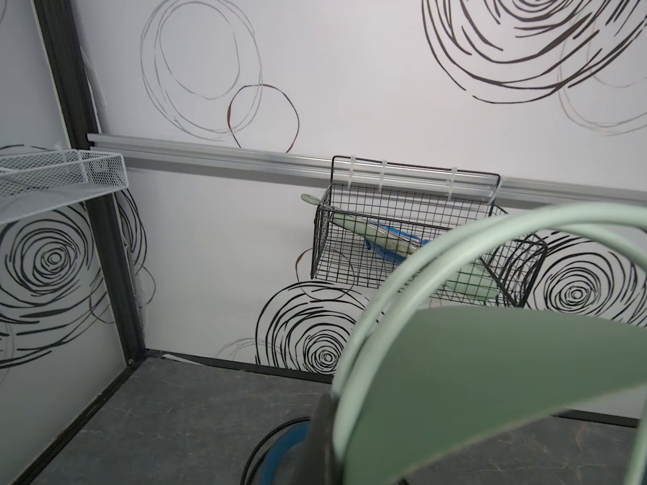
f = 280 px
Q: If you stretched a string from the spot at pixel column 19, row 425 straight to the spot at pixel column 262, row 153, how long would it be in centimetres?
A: 54.5
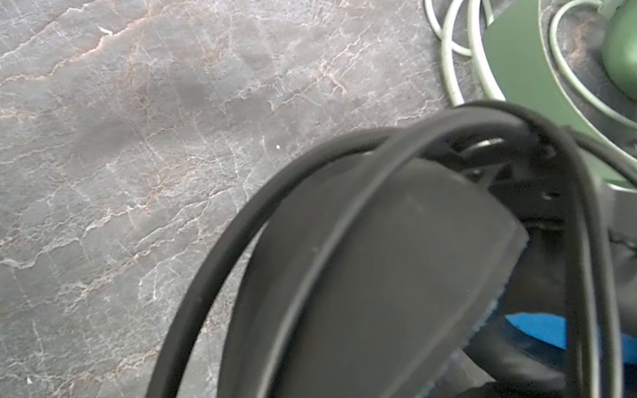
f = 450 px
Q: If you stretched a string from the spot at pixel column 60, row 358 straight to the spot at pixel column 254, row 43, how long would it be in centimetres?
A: 18.2
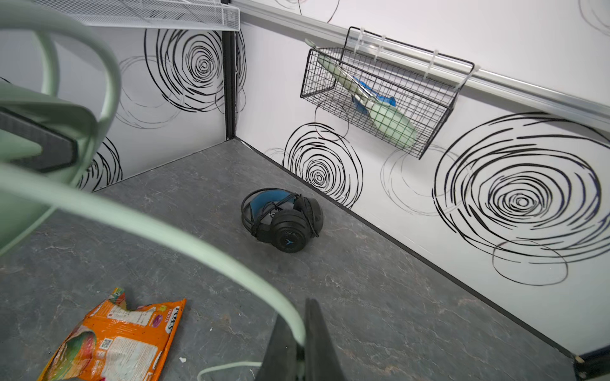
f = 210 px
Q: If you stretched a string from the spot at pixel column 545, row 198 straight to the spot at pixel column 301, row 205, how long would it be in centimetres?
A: 50.1
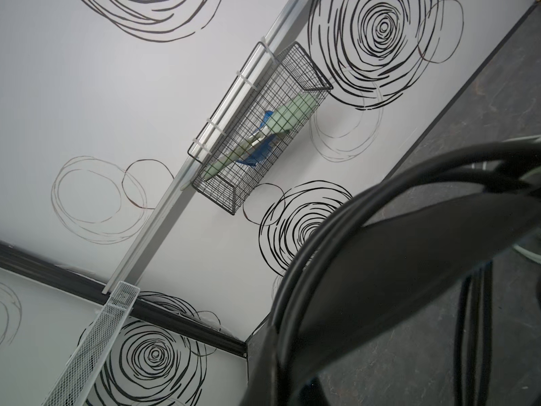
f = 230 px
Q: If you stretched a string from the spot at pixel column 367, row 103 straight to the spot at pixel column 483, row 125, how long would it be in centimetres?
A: 24.0
